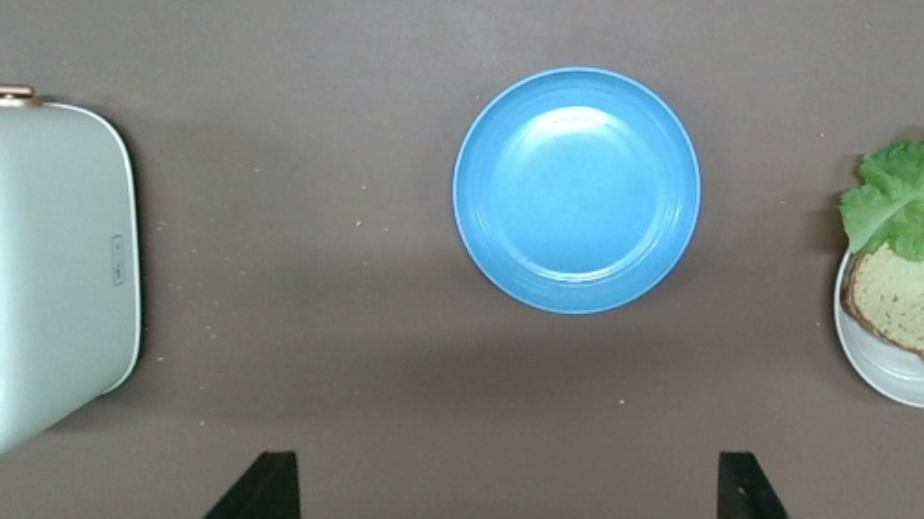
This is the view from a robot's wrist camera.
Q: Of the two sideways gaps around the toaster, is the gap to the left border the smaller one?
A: yes
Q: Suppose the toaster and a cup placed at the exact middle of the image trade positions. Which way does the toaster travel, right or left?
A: right
